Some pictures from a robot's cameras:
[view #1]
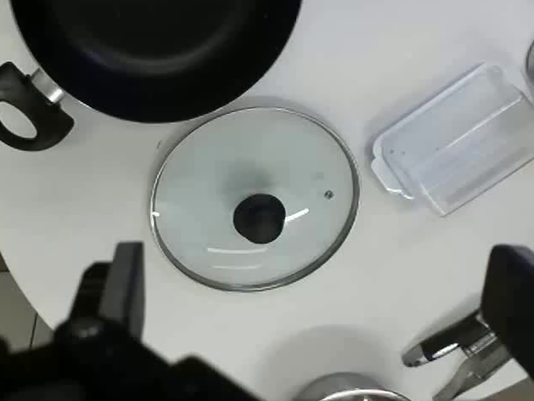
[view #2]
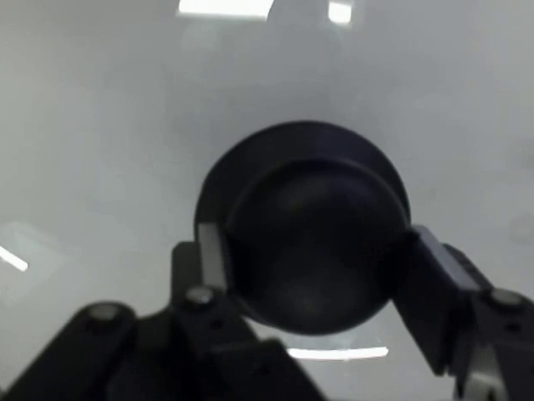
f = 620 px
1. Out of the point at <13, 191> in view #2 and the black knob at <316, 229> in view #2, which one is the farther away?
point at <13, 191> in view #2
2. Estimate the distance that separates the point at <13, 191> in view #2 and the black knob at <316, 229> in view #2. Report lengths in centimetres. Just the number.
10.8
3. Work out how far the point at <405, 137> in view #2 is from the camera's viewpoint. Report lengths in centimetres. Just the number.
21.2
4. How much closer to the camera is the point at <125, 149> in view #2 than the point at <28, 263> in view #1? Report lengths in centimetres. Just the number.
51.8
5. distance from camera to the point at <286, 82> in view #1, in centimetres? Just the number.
67.5
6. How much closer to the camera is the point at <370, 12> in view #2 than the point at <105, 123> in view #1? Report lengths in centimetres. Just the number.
45.8
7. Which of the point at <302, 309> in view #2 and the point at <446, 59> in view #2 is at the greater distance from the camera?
point at <446, 59> in view #2
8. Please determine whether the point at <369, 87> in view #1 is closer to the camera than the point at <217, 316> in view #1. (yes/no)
yes
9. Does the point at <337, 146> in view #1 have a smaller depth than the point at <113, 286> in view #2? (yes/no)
no
